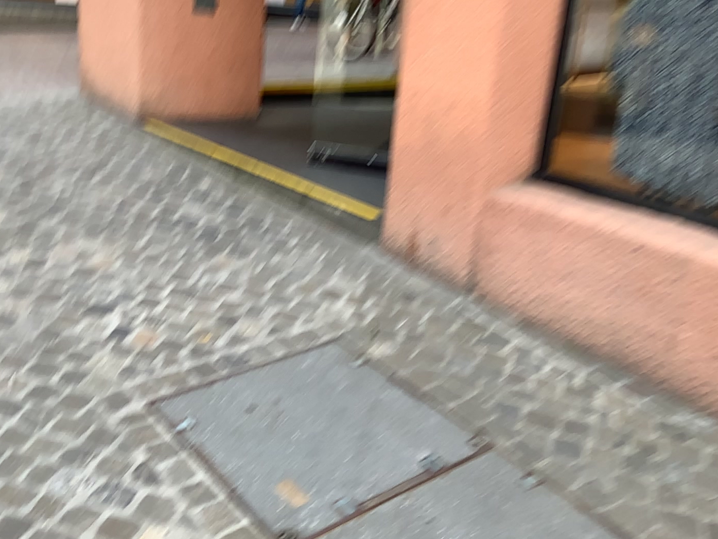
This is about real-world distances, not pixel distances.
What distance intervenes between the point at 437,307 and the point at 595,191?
752mm

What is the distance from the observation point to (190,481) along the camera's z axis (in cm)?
206

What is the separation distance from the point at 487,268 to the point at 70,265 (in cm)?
161

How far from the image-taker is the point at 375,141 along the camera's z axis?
445 centimetres

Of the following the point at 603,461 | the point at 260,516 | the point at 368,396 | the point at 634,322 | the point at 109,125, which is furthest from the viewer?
the point at 109,125

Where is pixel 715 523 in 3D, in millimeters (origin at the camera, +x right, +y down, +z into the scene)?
(868, 619, 2090)

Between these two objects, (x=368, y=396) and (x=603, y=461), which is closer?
(x=603, y=461)

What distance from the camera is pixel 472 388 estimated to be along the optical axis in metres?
2.56

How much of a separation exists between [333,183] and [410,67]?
3.08 ft

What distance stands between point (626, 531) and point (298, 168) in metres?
2.63

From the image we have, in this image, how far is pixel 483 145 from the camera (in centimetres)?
302

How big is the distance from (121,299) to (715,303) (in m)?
1.95

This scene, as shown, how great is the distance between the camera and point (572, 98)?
312 centimetres

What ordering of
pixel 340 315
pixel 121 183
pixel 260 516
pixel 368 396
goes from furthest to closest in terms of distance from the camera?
1. pixel 121 183
2. pixel 340 315
3. pixel 368 396
4. pixel 260 516

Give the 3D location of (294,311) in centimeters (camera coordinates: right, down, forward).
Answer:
(-23, 15, 293)

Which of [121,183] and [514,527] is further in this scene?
[121,183]

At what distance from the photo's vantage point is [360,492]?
2078 millimetres

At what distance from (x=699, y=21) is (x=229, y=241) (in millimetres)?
1991

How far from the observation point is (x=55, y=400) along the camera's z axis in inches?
91.6

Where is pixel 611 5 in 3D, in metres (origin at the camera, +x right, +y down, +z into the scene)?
(0.93, -0.98, 3.06)

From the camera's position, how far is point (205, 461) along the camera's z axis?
6.99 ft

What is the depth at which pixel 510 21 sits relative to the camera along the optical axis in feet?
9.38
